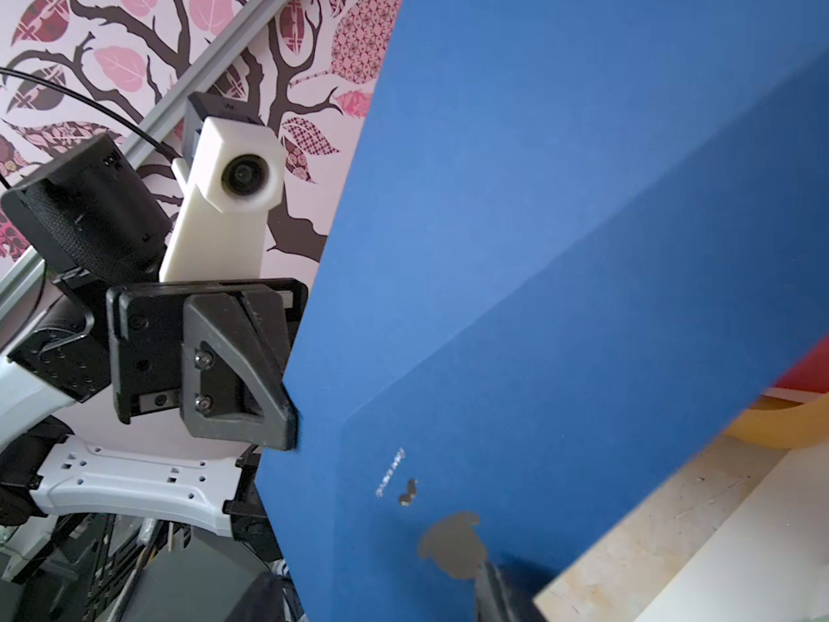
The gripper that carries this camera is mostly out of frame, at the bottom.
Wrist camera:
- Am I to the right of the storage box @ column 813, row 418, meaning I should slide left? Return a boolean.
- false
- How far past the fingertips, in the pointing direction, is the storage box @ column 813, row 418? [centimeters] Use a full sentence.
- The gripper's remaining advance to be level with the storage box @ column 813, row 418 is 17.4 cm.
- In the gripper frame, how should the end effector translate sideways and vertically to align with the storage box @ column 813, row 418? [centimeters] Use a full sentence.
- In the gripper's own frame, pointing the fingers straight at the storage box @ column 813, row 418 calls for a shift of 27.7 cm to the right and 8.2 cm down.
